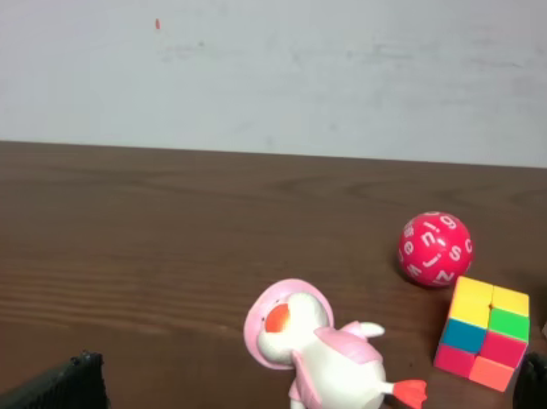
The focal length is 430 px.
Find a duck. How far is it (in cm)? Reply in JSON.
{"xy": [341, 387], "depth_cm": 24.1}
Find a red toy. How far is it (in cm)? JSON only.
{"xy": [435, 246], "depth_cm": 34.5}
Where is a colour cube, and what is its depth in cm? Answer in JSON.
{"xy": [481, 348], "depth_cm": 27.8}
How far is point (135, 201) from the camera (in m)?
0.484
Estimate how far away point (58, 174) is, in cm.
53.2
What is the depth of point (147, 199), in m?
0.488
